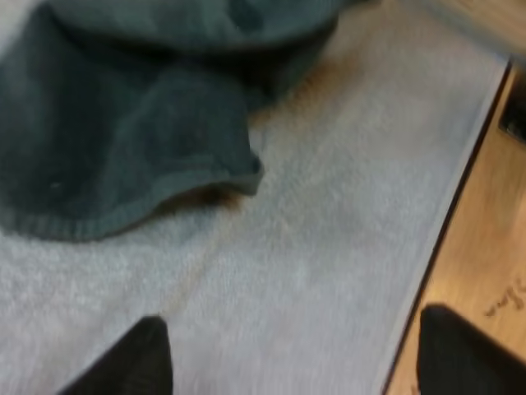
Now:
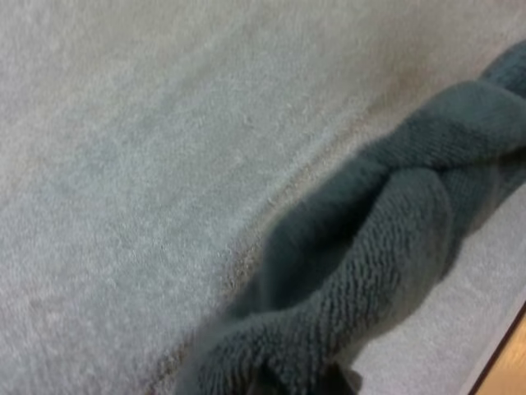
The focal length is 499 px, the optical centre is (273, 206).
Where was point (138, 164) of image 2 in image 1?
out of view
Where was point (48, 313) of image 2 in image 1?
out of view
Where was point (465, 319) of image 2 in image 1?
[392, 300]
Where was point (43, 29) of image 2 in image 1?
out of view
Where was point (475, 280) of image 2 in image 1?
[395, 255]
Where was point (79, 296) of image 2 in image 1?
out of view
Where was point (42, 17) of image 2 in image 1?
out of view
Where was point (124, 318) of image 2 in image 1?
out of view
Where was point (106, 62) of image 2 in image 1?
out of view
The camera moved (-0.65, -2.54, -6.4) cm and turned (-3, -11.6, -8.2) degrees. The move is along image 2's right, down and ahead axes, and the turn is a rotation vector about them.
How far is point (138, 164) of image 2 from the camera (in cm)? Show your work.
Match in image 1: out of view, so can't triangulate
Depth by eye ~ 40.1 cm
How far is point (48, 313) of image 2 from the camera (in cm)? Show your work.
Match in image 1: out of view, so can't triangulate
Depth by eye ~ 35.3 cm
